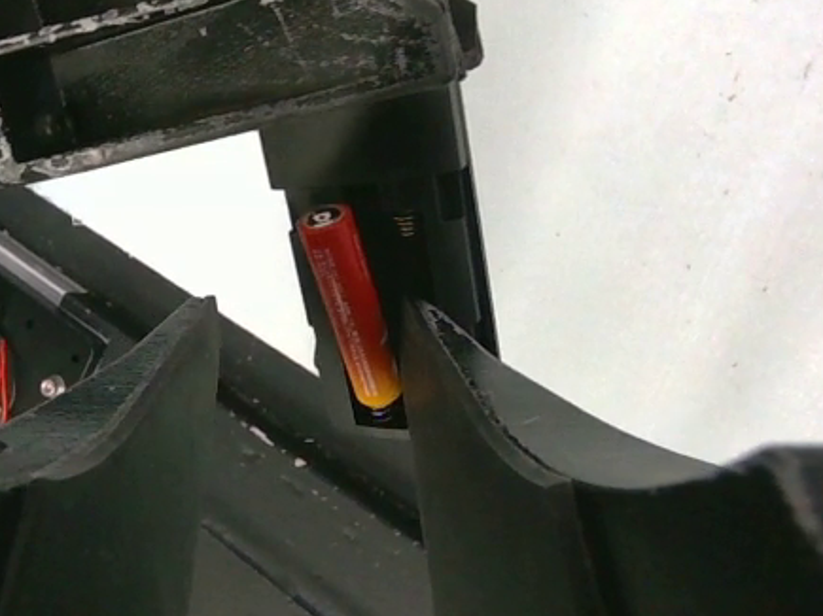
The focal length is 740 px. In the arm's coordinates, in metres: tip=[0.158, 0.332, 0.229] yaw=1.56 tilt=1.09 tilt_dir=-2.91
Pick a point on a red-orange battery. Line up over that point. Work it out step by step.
Red-orange battery: at (330, 235)
Going straight down, the gripper lands at: (308, 314)
Error right in the picture ~ 0.011 m
Error up in the picture ~ 0.013 m
Picture right, in the arm's axes = (cos(yaw), sin(yaw)) = (cos(1.56), sin(1.56)) = (0.011, 1.000)
Picture up, in the arm's axes = (-sin(yaw), cos(yaw)) = (-1.000, 0.011)
Move = error right * picture right + error up * picture up = 0.011 * (0.011, 1.000) + 0.013 * (-1.000, 0.011) = (-0.013, 0.011) m
Goal = tip + move = (0.158, 0.332) + (-0.013, 0.011) = (0.145, 0.343) m
Distance to move = sqrt((-0.013)**2 + 0.011**2) = 0.017 m
Lined up before the move (within 0.02 m)? 0.017 < 0.02, so yes
